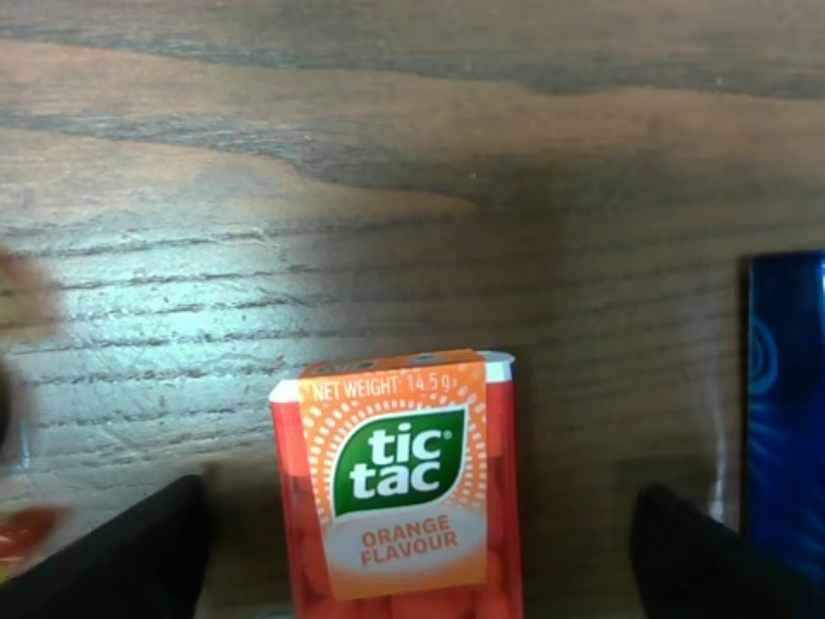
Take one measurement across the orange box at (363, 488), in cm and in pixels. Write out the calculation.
True span ≈ 3.6 cm
Edge pixels: (282, 492), (514, 483)
Span in pixels = √((514 − 282)² + (492 − 483)²) = 232 px
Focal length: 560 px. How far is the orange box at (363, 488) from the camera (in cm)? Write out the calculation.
Depth = focal length × true span / span in pixels = 560 × 3.6 / 232 = 8.7 cm
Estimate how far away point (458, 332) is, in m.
0.105
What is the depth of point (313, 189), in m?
0.102
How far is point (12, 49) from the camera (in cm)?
9.6
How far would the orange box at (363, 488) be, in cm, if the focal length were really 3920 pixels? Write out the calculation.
Depth = focal length × true span / span in pixels = 3920 × 3.6 / 232 = 60.8 cm
